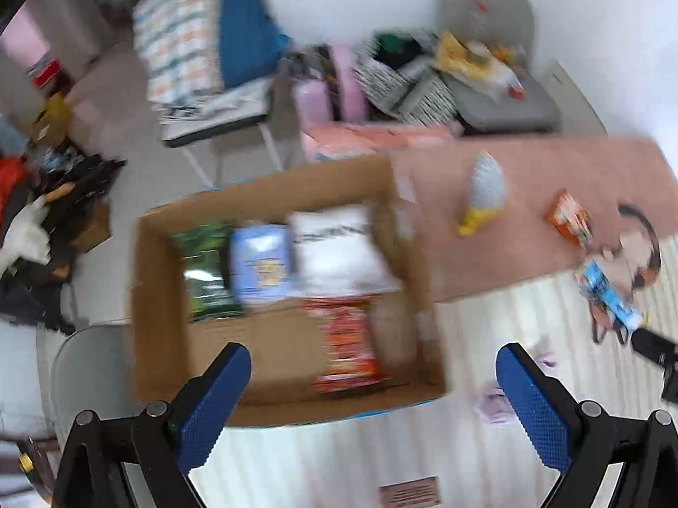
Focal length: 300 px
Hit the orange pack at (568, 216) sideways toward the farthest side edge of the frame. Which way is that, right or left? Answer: left
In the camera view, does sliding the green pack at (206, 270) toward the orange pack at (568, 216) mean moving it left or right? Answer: right
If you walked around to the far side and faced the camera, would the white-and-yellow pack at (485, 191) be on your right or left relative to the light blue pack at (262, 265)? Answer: left
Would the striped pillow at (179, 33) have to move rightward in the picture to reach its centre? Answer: yes
